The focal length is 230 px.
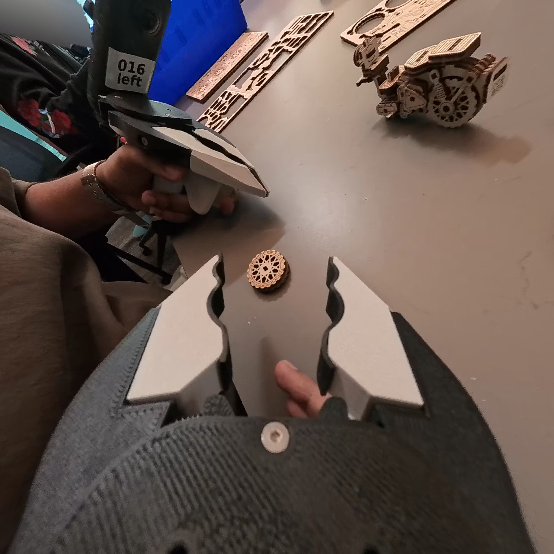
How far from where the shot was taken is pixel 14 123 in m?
1.24

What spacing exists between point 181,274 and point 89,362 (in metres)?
0.23

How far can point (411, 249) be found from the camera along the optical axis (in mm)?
150

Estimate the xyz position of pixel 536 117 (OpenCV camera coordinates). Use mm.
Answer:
(166, -102, 149)

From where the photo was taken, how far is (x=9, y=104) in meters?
0.74

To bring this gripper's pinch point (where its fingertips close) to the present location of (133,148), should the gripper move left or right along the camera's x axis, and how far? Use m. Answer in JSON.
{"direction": "left", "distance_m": 0.127}

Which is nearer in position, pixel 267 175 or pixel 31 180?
pixel 267 175

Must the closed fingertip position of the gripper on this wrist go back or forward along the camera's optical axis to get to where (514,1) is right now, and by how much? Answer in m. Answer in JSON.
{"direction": "forward", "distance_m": 0.043}

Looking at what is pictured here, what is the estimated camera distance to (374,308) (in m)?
0.09

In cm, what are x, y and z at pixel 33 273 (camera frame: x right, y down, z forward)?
(-19.0, -0.2, 18.2)

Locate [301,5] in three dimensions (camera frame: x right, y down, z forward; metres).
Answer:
(0.042, -0.473, 0.404)

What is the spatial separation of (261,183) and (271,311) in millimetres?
107

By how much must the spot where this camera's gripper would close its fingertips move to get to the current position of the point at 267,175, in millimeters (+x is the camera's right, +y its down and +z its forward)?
(-11, -94, 97)

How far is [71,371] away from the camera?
0.531 ft

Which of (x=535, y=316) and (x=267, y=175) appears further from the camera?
(x=267, y=175)

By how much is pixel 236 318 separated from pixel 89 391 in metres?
0.13

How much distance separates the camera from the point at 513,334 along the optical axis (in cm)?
11.2

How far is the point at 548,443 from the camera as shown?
0.09 meters

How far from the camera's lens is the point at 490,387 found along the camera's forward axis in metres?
0.11

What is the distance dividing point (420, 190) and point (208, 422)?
0.19 metres

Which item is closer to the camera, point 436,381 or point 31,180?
point 436,381

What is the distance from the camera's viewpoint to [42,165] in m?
1.07

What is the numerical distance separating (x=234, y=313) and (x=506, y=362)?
0.543 ft

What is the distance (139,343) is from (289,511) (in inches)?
2.45

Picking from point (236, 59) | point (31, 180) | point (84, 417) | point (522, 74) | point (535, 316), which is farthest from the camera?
point (31, 180)

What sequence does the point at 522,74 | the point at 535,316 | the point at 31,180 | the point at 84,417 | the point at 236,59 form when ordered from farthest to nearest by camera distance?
the point at 31,180 > the point at 236,59 > the point at 522,74 > the point at 535,316 > the point at 84,417

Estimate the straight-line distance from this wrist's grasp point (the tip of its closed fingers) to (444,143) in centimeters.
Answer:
14.9
